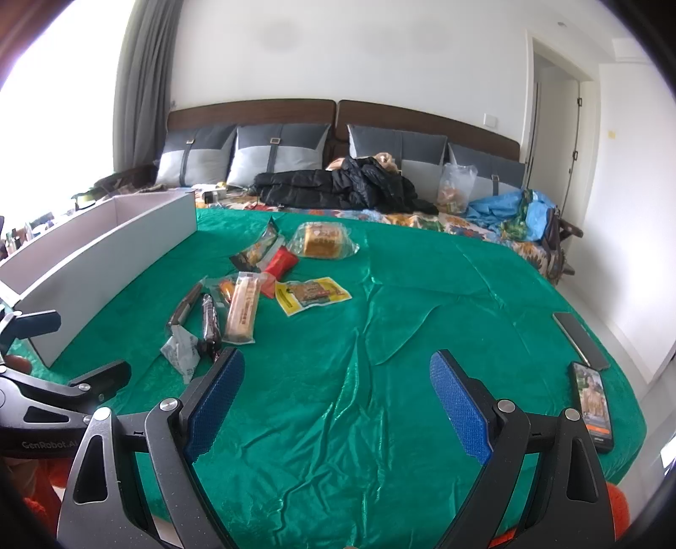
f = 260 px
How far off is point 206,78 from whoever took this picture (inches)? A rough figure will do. 51 inches
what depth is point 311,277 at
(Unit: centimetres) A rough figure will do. 43 centimetres
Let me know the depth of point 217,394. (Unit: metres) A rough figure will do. 0.08 metres
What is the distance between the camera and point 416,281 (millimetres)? 448 millimetres
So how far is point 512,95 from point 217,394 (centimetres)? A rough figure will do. 220 centimetres
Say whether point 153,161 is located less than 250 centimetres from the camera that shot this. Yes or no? yes
